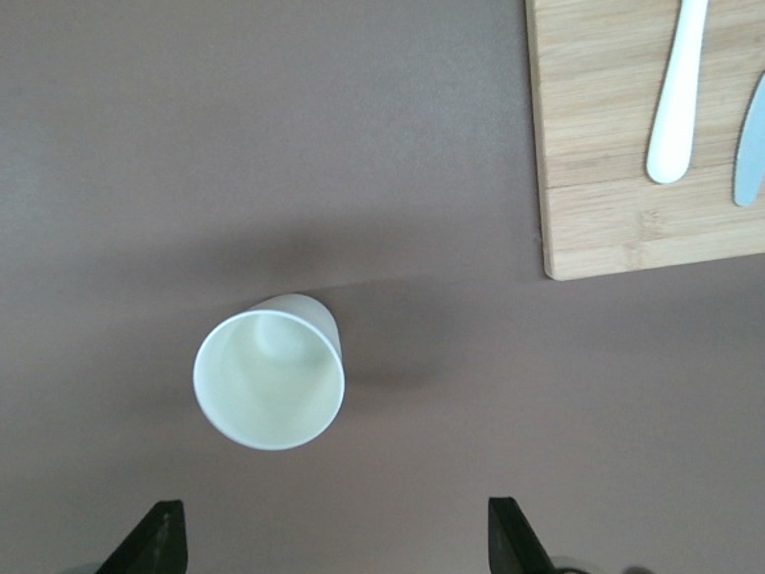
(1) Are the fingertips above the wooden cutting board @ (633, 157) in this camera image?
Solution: no
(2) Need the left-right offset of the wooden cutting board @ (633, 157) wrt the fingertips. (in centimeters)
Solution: 16.2 cm to the right
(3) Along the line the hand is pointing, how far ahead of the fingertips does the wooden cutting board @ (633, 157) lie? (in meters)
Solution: 0.141 m
